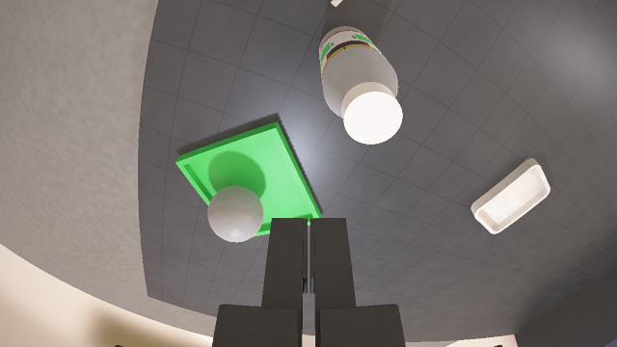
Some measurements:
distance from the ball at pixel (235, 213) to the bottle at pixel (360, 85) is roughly 0.204 m
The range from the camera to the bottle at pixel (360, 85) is 0.135 m.
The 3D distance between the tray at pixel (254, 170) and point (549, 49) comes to 0.376 m.
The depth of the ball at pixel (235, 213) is 0.288 m.
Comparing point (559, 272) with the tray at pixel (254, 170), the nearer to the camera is the tray at pixel (254, 170).
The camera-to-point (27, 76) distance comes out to 1.032 m.
